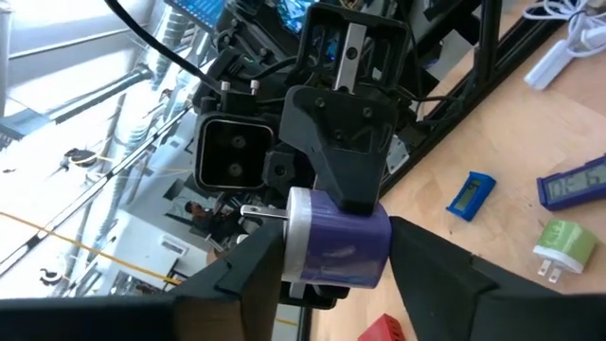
Query: Give me the direct distance from the spot at (x=133, y=133) to the spot at (x=22, y=255). I need it in m.
Result: 1.97
Query: Need to know if the spot at (x=106, y=174) is further from the camera than the spot at (x=461, y=166). Write 1 for yes and 0 for no.
Result: 1
Query: The spot at (x=22, y=255) closer than 2.3 metres to the lens? Write 1 for yes and 0 for no.
Result: 0
Query: Compute the depth of the spot at (x=80, y=14) in camera coordinates. I need it in m.
Result: 3.22
Query: In terms of distance to the camera, which is greater: the spot at (x=133, y=133) or the spot at (x=393, y=113)?
Result: spot at (x=133, y=133)
Query: What's the distance to the spot at (x=70, y=123) from the camera position, in m?
Result: 3.49
